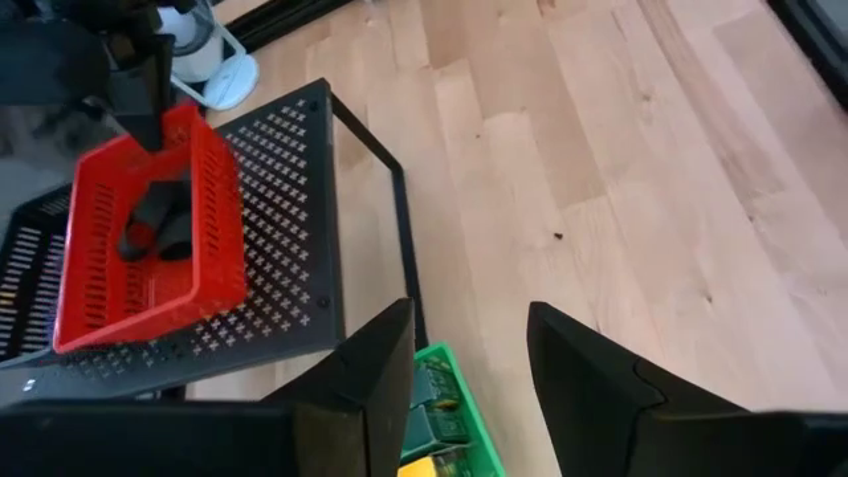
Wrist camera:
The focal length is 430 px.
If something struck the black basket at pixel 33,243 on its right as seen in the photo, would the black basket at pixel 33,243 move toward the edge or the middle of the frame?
The edge.

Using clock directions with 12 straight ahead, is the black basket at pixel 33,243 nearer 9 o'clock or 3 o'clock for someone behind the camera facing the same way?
9 o'clock.

